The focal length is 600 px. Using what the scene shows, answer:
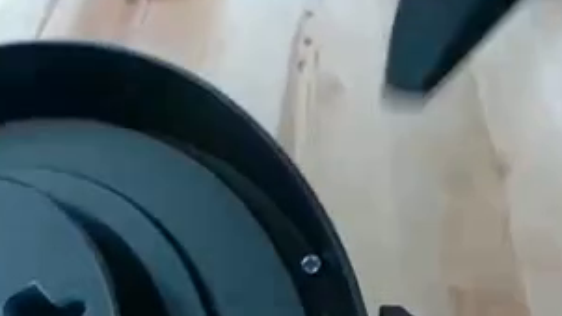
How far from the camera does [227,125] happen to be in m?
0.144

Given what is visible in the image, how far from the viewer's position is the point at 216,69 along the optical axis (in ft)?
1.017

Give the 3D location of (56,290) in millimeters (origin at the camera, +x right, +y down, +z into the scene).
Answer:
(-46, 27, 122)

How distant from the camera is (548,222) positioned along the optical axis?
0.247 m

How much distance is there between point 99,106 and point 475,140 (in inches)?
7.11

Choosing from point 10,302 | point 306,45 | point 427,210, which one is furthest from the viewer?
point 306,45

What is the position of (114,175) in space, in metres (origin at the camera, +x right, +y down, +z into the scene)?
(-0.042, 0.005, 0.155)

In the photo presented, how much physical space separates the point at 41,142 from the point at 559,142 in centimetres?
22.8

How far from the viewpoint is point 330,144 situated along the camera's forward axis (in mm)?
276

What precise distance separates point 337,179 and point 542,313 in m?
0.098

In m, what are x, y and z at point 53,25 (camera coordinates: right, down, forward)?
(-0.120, -0.069, 0.332)

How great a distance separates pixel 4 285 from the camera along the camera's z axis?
0.126 m

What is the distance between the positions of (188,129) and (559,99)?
225 millimetres

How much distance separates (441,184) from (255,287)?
154mm

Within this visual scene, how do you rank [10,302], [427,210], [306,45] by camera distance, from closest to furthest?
[10,302]
[427,210]
[306,45]

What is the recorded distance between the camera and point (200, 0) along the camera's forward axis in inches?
13.96

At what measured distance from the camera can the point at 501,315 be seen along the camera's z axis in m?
0.215

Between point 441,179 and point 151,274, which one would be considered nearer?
point 151,274

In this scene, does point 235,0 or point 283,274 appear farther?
point 235,0

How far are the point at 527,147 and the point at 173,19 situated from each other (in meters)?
0.197

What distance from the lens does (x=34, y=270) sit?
126 millimetres

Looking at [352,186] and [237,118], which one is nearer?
[237,118]

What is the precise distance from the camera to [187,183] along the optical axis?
0.148 m
